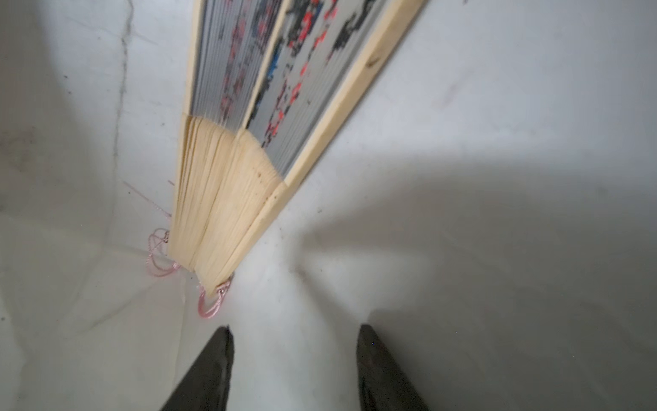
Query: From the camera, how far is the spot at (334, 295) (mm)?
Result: 107
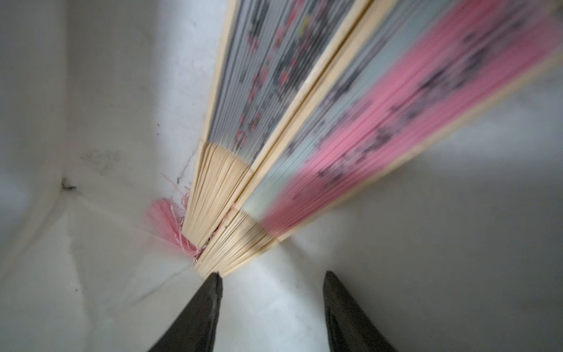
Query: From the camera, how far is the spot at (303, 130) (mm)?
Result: 81
